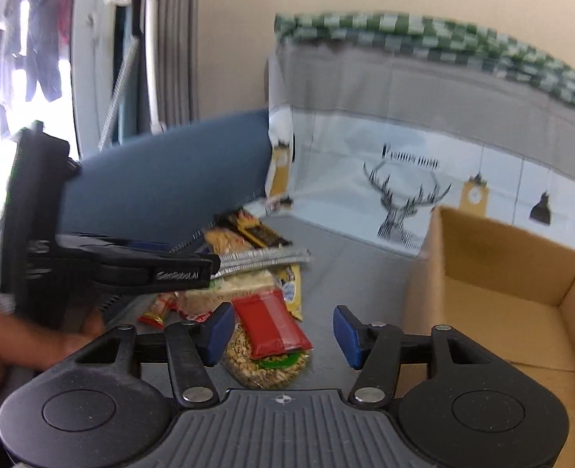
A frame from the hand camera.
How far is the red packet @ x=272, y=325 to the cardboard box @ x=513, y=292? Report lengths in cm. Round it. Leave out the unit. 36
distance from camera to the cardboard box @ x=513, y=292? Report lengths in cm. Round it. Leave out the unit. 33
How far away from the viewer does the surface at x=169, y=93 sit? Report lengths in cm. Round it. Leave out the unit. 84
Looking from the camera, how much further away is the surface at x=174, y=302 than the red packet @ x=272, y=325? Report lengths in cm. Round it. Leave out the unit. 5
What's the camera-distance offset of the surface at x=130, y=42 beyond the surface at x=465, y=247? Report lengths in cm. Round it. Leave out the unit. 22
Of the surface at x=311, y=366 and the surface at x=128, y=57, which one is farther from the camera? surface at x=128, y=57
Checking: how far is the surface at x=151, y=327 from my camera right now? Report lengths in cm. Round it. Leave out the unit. 30
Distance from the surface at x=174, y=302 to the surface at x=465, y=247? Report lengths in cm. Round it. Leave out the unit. 39
